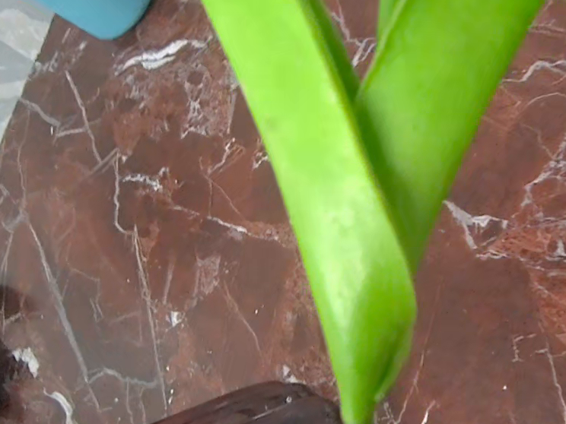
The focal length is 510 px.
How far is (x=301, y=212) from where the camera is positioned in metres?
0.08

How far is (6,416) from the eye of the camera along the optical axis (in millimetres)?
515

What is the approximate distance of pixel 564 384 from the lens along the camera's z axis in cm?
23.4

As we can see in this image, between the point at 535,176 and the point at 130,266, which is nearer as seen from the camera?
the point at 535,176

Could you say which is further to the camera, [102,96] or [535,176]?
[102,96]

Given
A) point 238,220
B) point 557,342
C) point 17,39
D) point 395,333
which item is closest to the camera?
point 395,333

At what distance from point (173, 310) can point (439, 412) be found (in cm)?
21.5

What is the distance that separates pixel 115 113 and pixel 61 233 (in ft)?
0.39

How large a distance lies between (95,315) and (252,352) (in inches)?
6.89

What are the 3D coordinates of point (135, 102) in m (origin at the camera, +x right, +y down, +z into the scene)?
(-0.133, -0.096, 0.490)

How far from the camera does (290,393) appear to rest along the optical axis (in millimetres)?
298

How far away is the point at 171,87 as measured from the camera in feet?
1.52

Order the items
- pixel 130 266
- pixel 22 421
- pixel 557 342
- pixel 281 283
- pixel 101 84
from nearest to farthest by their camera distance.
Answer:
pixel 557 342 → pixel 281 283 → pixel 130 266 → pixel 22 421 → pixel 101 84

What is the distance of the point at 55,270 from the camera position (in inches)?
20.29

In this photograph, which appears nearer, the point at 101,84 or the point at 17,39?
the point at 101,84

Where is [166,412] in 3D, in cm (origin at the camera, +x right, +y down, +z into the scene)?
(-7.9, 13.0, 39.2)

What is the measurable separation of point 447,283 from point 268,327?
0.412 feet

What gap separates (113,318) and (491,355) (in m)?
0.31

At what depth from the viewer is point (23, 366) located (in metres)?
0.52

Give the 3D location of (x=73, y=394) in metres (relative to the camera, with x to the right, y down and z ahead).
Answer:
(-0.166, 0.136, 0.462)

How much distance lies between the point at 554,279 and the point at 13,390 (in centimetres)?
47.7

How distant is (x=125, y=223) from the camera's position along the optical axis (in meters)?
0.47

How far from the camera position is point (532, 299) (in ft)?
0.81
